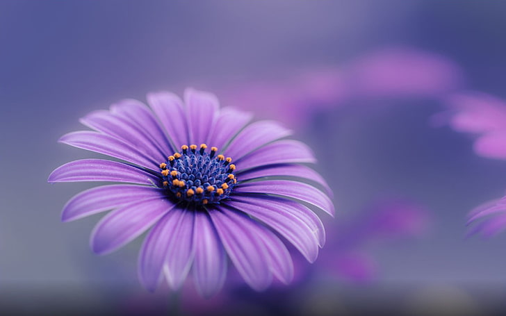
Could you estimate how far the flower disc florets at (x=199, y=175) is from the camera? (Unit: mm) 164
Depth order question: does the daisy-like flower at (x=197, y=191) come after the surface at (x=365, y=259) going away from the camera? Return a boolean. False
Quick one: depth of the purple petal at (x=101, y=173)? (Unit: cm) 14.8
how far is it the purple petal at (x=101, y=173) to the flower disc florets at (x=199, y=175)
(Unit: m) 0.024
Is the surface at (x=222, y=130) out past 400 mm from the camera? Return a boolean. False
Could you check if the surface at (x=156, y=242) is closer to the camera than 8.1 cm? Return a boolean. False
